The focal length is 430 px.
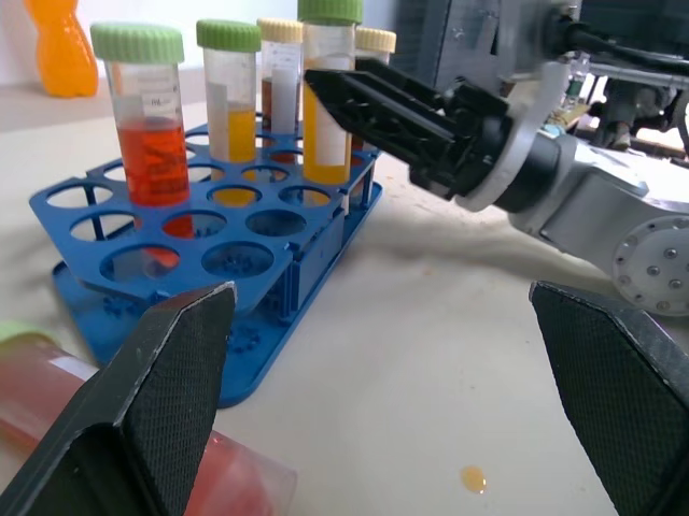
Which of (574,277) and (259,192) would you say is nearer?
(259,192)

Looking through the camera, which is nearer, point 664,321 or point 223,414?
point 223,414

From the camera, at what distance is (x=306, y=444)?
0.149 meters

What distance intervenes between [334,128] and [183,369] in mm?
182

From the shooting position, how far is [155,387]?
6.3 cm

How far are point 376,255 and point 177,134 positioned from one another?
133 mm

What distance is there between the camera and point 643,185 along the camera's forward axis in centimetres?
23.2

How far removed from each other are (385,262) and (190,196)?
11.9 centimetres

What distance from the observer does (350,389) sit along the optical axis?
17.3 cm

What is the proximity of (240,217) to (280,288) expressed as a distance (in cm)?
3.8

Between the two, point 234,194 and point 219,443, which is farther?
point 234,194

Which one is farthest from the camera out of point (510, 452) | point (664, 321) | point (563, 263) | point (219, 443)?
point (563, 263)

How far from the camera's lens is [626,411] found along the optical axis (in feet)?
0.224

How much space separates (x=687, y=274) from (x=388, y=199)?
7.84 inches

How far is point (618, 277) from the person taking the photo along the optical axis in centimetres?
24.0

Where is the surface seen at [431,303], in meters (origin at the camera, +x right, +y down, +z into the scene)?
(0.047, 0.025, 0.229)

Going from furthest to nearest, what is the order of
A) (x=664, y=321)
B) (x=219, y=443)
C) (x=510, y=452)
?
(x=664, y=321) → (x=510, y=452) → (x=219, y=443)

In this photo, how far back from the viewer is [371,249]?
27.4 cm

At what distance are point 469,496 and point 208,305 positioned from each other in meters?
0.112

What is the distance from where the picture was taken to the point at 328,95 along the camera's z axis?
200 millimetres

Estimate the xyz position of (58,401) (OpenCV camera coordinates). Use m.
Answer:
(-0.088, 0.044, 0.128)

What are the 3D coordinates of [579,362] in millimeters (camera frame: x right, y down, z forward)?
(46, 21, 81)

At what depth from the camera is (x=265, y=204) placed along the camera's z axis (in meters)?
0.213
